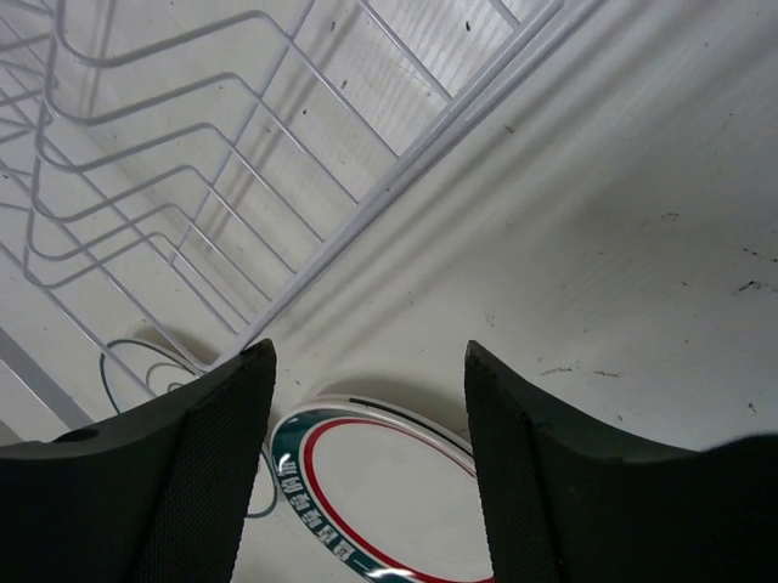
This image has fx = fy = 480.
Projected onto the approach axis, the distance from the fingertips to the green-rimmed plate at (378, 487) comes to 25 mm.
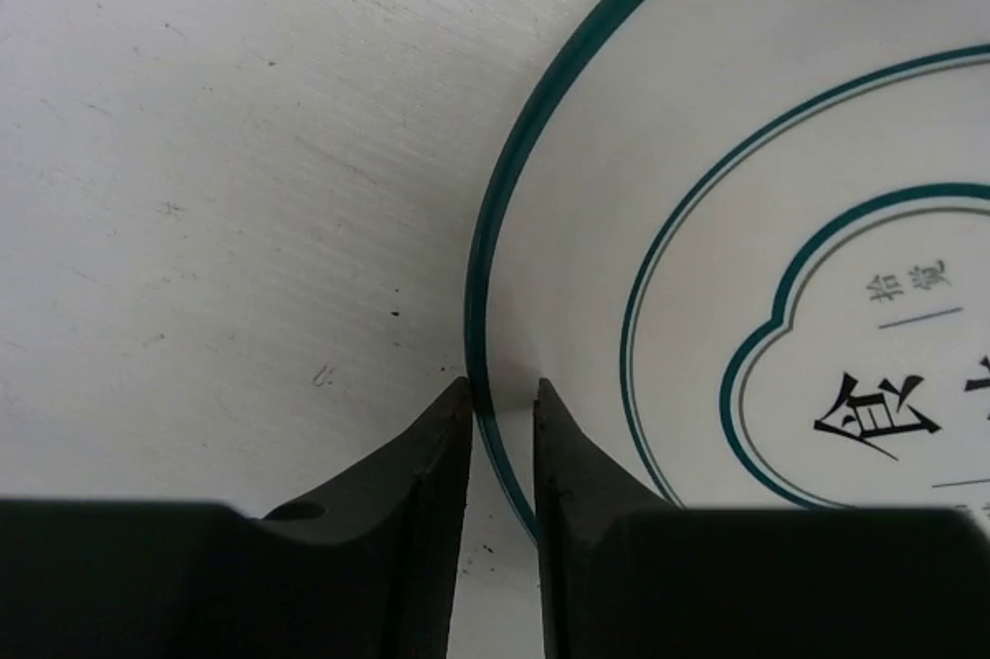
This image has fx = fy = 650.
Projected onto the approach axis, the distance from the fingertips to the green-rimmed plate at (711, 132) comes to 30 mm.
